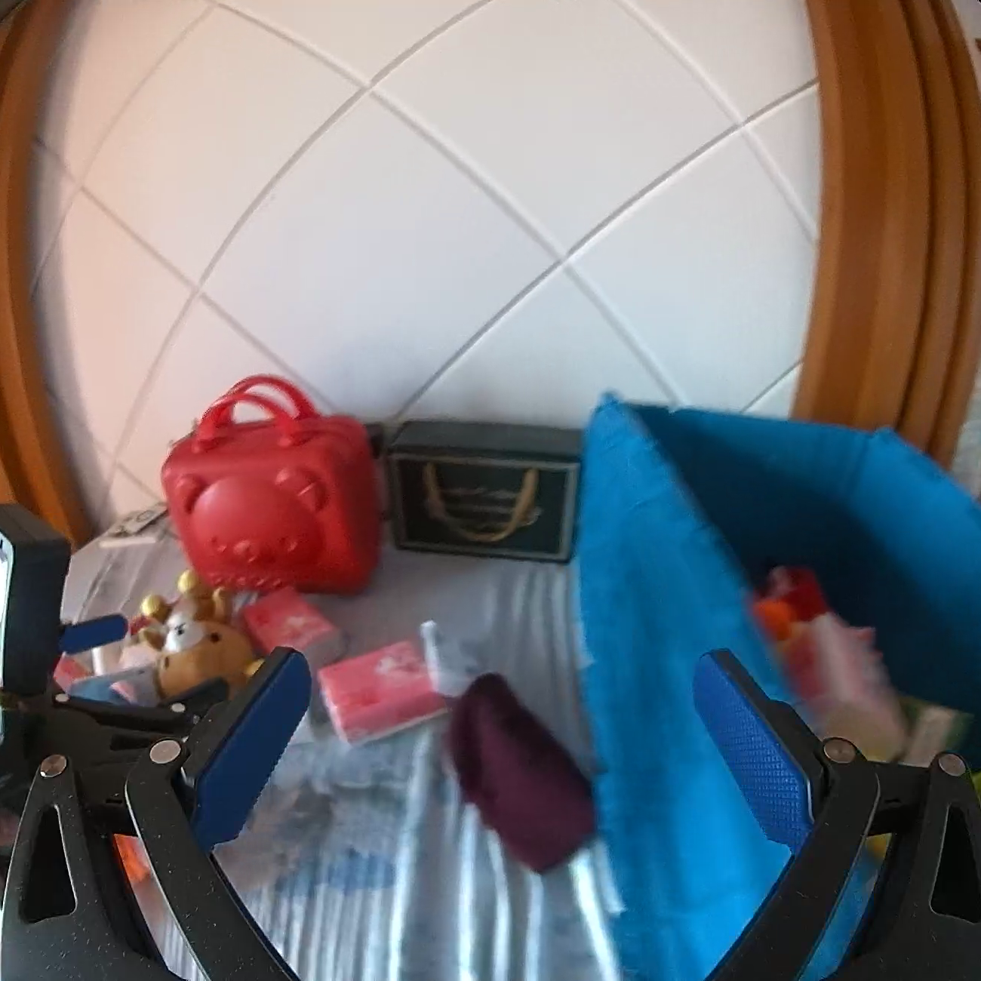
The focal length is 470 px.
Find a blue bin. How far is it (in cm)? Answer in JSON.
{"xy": [664, 603], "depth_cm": 24.0}
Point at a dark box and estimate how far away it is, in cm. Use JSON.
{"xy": [485, 490], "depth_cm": 63.2}
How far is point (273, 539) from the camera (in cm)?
52.0
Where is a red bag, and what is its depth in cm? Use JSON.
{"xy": [269, 497], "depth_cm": 50.0}
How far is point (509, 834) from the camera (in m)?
0.328
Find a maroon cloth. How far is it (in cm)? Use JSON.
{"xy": [519, 769], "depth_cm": 36.2}
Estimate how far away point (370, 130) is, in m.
0.485
